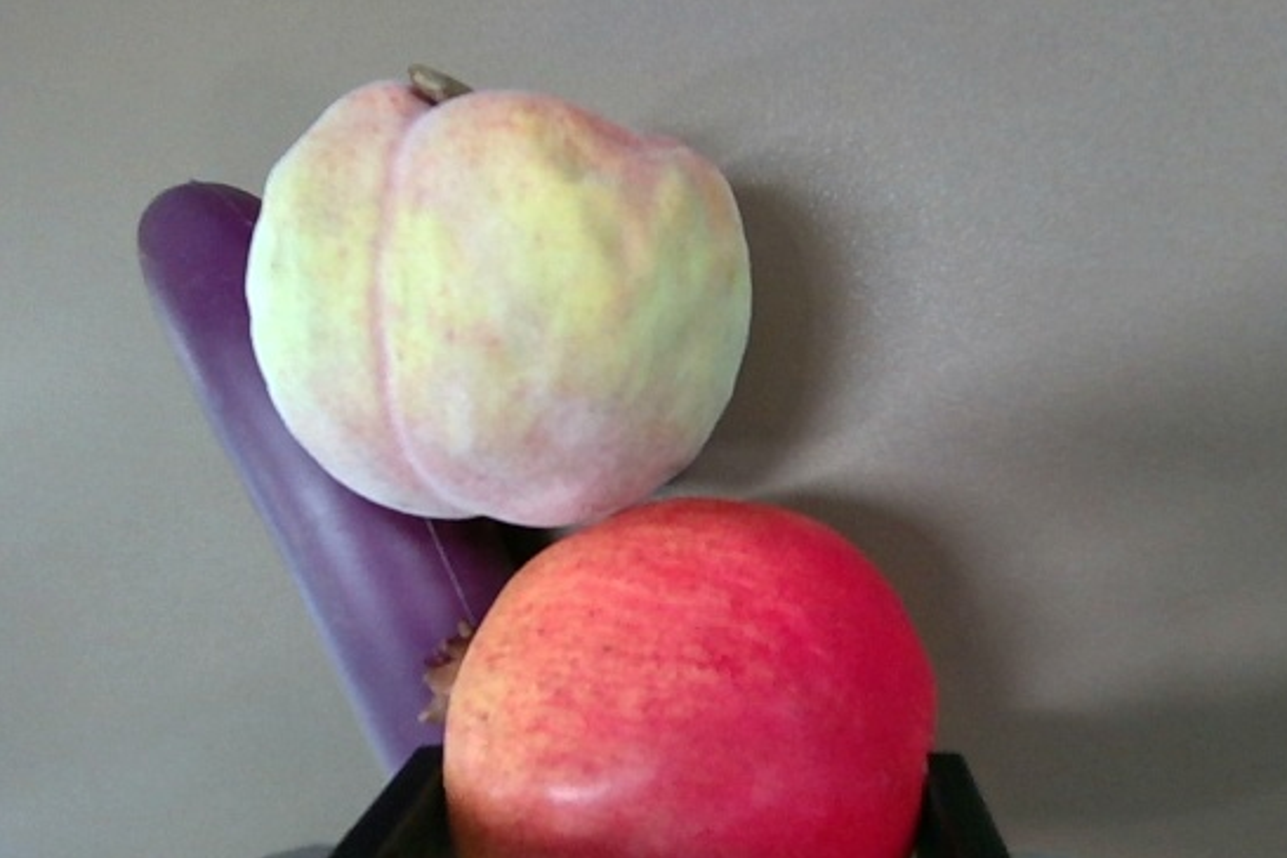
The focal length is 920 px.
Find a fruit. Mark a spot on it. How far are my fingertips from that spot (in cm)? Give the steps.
Where the fingertips would meet: at (697, 783), depth ≈ 16.4 cm
Fruit: at (691, 708), depth ≈ 12.2 cm
Ahead = object depth − fingertip depth = 12.2 − 16.4 = -4.2 cm
Right of the fingertips ≈ 0.2 cm
Down from the fingertips ≈ -2.5 cm
Distance = √(ahead² + right² + down²) = √((-4.2)² + 0.2² + (-2.5)²) = 4.9 cm
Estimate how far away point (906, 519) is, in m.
0.17
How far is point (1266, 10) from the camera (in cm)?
14.7
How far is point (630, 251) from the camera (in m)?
0.13
